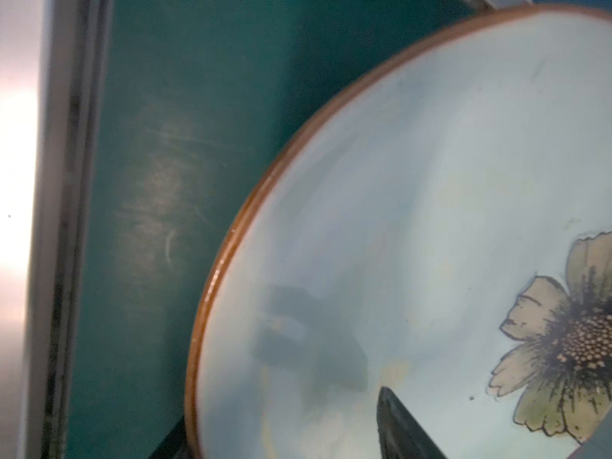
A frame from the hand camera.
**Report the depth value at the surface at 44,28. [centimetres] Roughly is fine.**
6 centimetres

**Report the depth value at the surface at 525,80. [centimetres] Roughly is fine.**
8 centimetres

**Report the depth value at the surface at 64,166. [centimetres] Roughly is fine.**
6 centimetres

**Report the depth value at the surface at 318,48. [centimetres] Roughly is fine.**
7 centimetres

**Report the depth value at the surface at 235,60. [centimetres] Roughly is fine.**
7 centimetres

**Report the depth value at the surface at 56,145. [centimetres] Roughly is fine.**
6 centimetres

